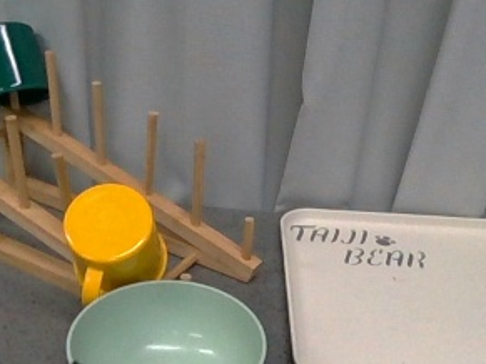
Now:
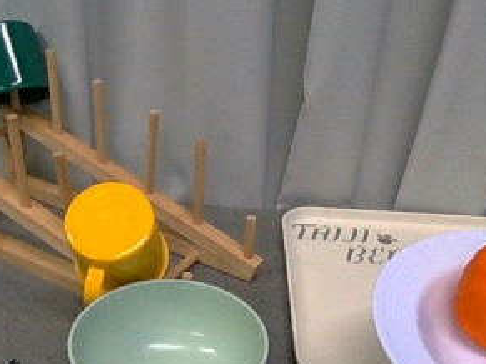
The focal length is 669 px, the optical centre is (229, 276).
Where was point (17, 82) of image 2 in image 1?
[16, 84]
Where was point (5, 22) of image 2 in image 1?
[5, 24]
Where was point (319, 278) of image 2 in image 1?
[318, 279]
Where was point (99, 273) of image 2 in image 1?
[97, 274]
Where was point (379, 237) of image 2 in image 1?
[378, 239]
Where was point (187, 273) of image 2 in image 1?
[186, 274]
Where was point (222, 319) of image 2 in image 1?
[221, 320]
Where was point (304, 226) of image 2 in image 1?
[303, 227]
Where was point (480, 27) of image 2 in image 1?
[478, 29]
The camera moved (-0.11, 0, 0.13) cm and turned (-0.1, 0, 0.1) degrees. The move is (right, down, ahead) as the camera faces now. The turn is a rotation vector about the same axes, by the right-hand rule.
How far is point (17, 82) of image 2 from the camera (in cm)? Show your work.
Match in image 1: (16, 84)
Lens distortion: small
Without the rotation = (16, 84) rotated by (0.1, 0, -0.1) degrees = (16, 83)
Disparity in x = 16 − 17 = -1 px, too small to triangulate
Depth ≈ 65.2 cm
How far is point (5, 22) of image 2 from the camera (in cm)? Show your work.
Match in image 1: (5, 24)
Lens distortion: small
Without the rotation = (5, 24) rotated by (0.1, 0, -0.1) degrees = (4, 23)
Disparity in x = 4 − 5 = -1 px, too small to triangulate
Depth ≈ 65.0 cm
